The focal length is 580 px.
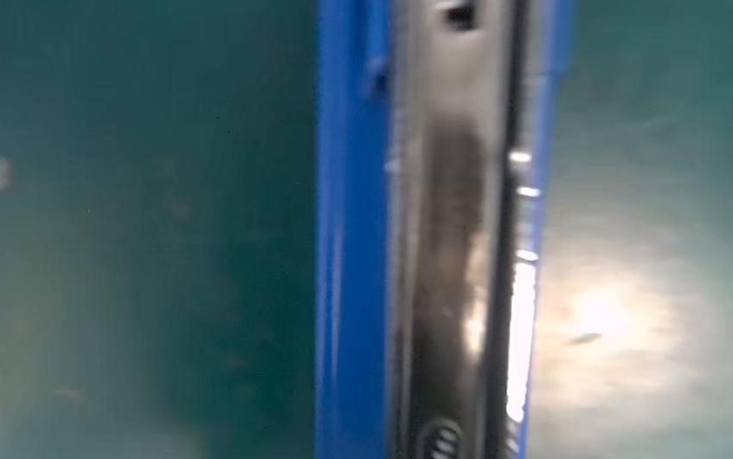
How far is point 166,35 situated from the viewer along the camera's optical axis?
0.09 meters

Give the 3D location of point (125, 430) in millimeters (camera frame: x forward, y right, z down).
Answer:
(106, -43, 33)

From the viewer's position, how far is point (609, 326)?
10.1 cm

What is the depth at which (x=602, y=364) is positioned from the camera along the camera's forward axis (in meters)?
0.10

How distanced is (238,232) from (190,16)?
0.107ft

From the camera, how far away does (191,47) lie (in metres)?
0.09

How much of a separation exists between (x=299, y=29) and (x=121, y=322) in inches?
2.17

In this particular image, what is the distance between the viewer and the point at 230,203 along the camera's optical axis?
0.309ft

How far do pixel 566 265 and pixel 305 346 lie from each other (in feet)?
0.15

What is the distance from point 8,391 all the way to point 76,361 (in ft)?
0.05

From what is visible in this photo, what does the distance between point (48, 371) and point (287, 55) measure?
0.07m

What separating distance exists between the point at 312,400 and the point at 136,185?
4.5cm

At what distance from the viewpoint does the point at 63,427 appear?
106mm

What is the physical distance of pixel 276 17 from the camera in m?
0.09

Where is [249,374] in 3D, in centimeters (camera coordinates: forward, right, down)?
(10.3, -2.0, 2.3)

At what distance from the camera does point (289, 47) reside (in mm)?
87

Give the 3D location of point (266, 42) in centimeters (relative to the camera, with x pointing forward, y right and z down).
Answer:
(8.7, -1.5, -2.7)

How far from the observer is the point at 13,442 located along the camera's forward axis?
0.11 meters
